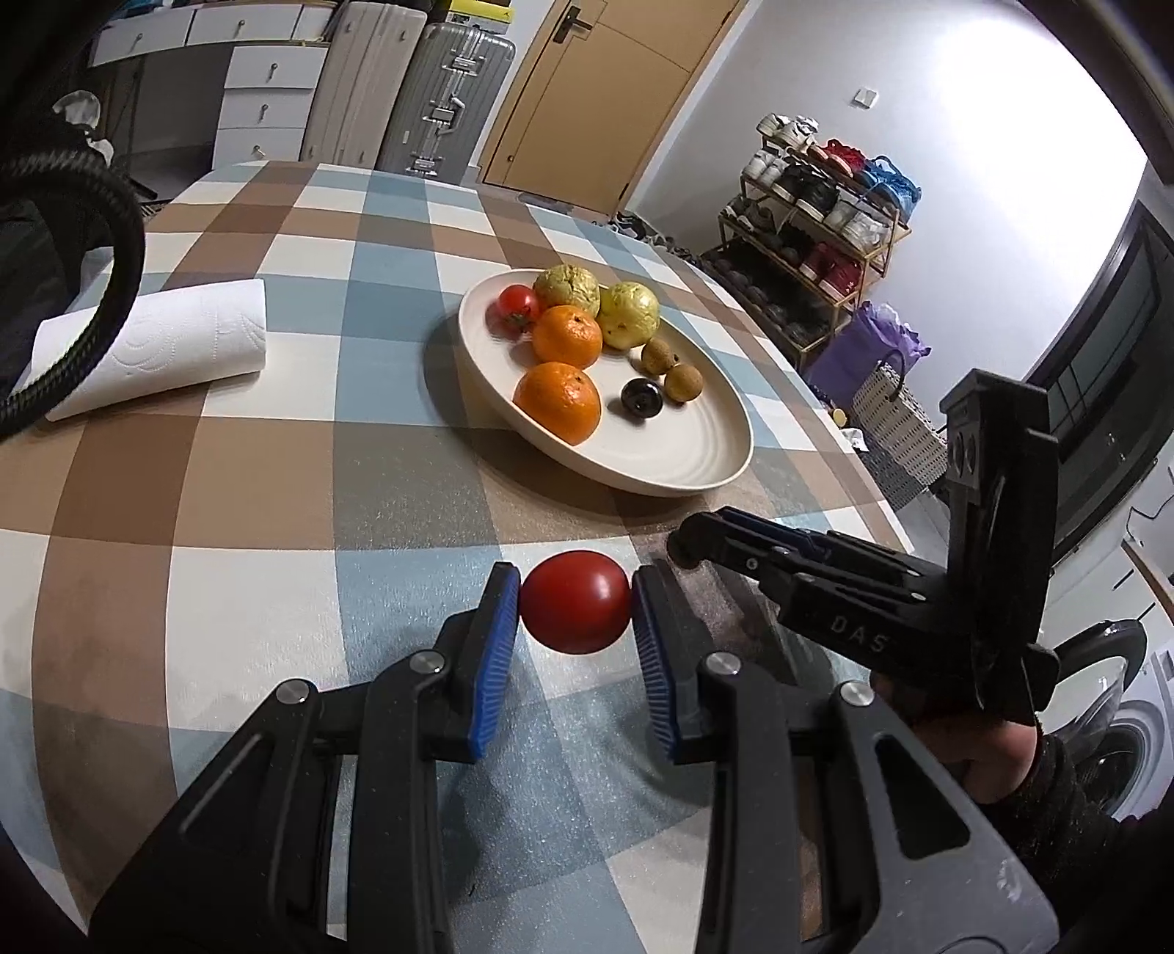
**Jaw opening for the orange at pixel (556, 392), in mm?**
41 mm

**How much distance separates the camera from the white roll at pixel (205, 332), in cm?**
13.6 cm

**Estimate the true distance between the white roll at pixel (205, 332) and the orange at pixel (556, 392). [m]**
0.160 m

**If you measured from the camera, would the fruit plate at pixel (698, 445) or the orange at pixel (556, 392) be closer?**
the orange

